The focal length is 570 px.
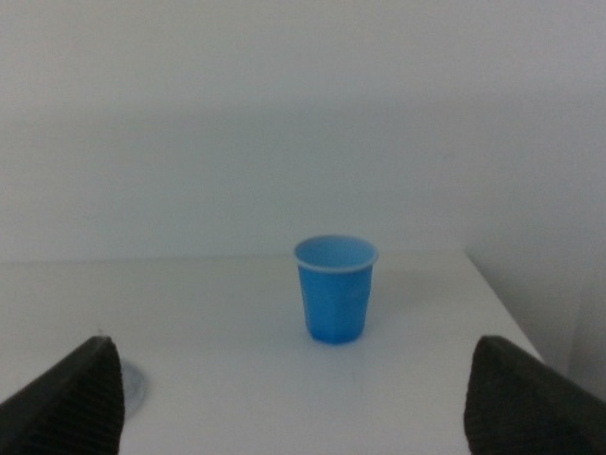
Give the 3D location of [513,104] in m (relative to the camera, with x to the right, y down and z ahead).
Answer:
(0.218, -0.128, 0.617)

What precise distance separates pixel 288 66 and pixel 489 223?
0.29 metres

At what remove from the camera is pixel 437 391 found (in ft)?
1.43

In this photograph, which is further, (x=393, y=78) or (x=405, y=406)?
(x=393, y=78)

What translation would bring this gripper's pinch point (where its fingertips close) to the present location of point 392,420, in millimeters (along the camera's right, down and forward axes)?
(64, 101, 285)

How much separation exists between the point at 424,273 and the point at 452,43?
237mm

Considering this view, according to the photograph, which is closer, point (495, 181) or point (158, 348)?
point (158, 348)

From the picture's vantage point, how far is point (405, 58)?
0.59 metres

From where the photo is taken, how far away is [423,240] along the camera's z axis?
2.189 feet

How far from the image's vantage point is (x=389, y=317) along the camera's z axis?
53.6 centimetres

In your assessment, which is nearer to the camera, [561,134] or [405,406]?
[405,406]

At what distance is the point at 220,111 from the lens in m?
0.60

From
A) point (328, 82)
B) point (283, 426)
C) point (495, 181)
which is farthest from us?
point (495, 181)

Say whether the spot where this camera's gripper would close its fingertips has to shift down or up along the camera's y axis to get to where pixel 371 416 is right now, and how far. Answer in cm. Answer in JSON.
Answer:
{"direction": "down", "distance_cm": 10.0}

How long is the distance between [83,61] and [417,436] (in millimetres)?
464

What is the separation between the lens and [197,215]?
638 mm

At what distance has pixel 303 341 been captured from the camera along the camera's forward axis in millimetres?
498

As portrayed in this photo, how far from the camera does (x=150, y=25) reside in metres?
0.56

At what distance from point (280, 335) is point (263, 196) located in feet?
0.60

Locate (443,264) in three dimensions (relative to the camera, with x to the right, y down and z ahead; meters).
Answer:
(0.155, 0.041, 0.646)

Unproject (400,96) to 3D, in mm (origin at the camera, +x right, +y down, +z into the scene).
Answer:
(101, -136, 605)

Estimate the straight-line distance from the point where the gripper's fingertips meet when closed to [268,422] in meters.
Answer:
0.30

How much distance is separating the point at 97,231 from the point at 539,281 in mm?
515

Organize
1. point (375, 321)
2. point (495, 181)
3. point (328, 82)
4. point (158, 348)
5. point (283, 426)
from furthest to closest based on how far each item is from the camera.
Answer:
point (495, 181) > point (328, 82) > point (375, 321) > point (158, 348) > point (283, 426)

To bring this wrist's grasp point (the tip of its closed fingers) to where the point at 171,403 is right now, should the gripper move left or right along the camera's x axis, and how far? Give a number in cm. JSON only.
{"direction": "left", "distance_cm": 9.5}

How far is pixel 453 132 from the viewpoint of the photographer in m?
0.62

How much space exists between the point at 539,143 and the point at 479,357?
574 millimetres
